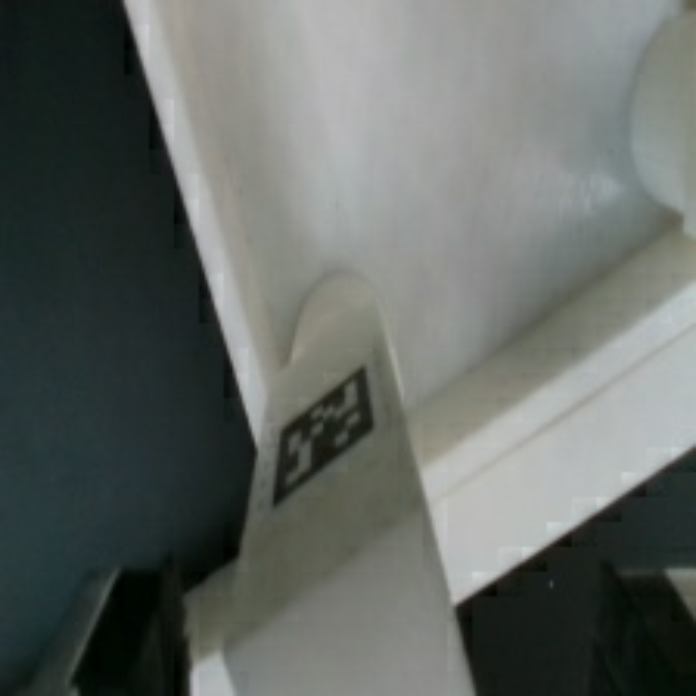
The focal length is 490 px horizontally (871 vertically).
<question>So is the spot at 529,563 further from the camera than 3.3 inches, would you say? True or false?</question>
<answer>true</answer>
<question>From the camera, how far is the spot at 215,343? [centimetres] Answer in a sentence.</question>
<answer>The spot at 215,343 lies at roughly 16.1 centimetres from the camera.</answer>
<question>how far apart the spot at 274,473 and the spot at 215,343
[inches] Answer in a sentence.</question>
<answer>Measured point to point, the spot at 274,473 and the spot at 215,343 are 2.9 inches apart.</answer>
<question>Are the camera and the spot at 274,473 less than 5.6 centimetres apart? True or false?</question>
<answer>false</answer>
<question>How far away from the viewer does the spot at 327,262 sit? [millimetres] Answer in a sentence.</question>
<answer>The distance between the lens and the spot at 327,262 is 157 millimetres.</answer>
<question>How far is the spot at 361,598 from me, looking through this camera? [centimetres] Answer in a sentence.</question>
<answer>Seen from the camera, the spot at 361,598 lies at a depth of 6.9 centimetres.</answer>
